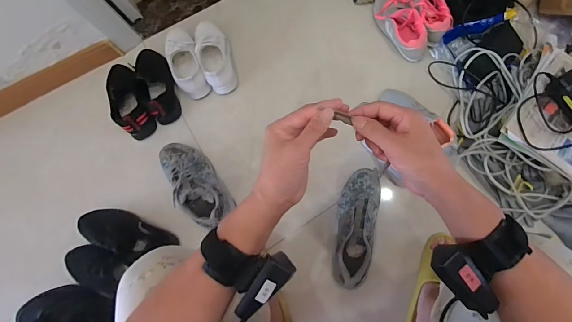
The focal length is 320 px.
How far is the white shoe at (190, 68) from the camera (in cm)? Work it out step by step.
Opposite edges: (172, 28), (198, 100)
Real span across the view ≈ 22.8 cm
Span in the image = √((198 - 172)² + (100 - 28)²) = 77 px
Depth = focal length · real span / span in the image = 320 · 22.8 / 77 = 94.8 cm
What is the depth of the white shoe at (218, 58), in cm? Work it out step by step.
Opposite edges: (207, 21), (223, 95)
Real span across the view ≈ 22.6 cm
Span in the image = √((223 - 207)² + (95 - 21)²) = 76 px
Depth = focal length · real span / span in the image = 320 · 22.6 / 76 = 95.2 cm
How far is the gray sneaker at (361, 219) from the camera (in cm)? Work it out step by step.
Opposite edges: (362, 168), (348, 289)
Real span across the view ≈ 29.8 cm
Span in the image = √((362 - 348)² + (289 - 168)²) = 122 px
Depth = focal length · real span / span in the image = 320 · 29.8 / 122 = 78.2 cm
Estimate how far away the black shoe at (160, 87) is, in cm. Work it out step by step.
Opposite edges: (144, 48), (171, 123)
Real span across the view ≈ 23.5 cm
Span in the image = √((171 - 144)² + (123 - 48)²) = 80 px
Depth = focal length · real span / span in the image = 320 · 23.5 / 80 = 94.0 cm
